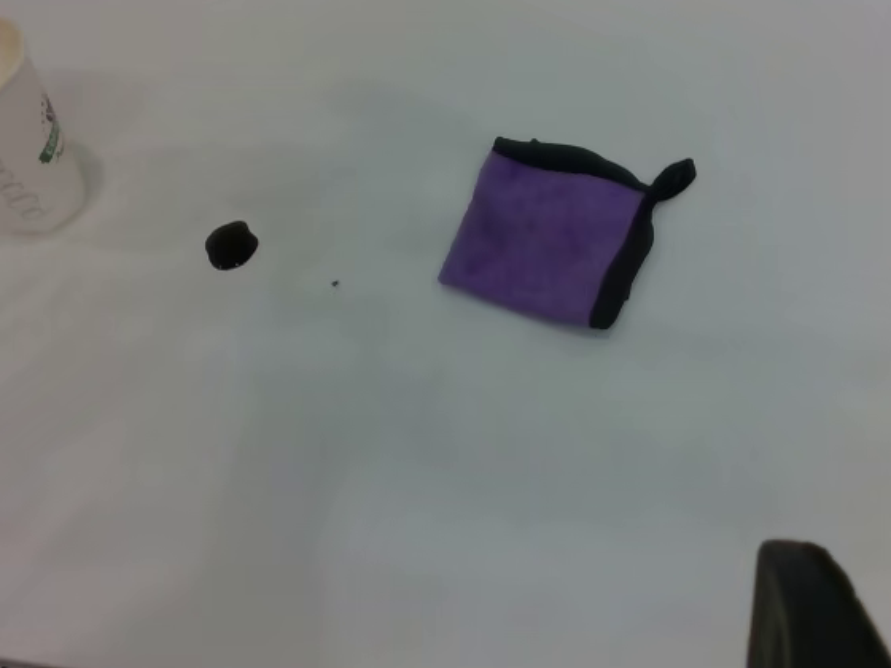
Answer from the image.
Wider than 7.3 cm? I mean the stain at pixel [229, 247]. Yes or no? no
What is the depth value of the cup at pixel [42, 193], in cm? approximately 60 cm
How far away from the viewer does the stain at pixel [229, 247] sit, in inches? approximately 24 in
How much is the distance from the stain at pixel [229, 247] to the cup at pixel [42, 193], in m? approximately 0.12 m
